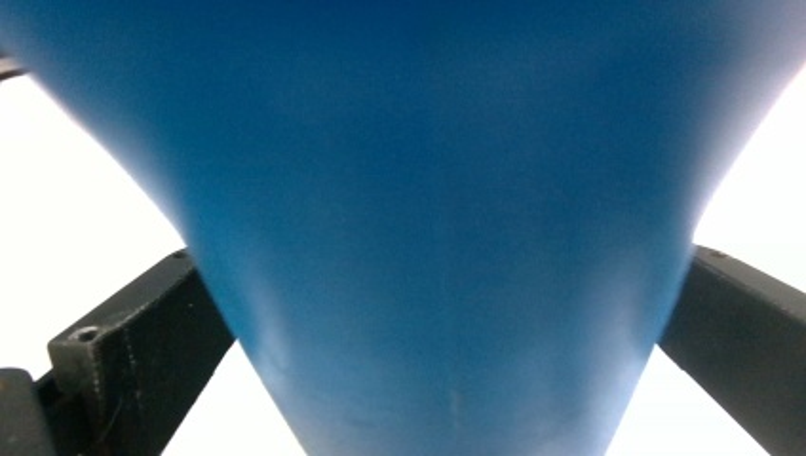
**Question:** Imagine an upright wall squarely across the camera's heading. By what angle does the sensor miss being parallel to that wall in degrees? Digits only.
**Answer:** 45

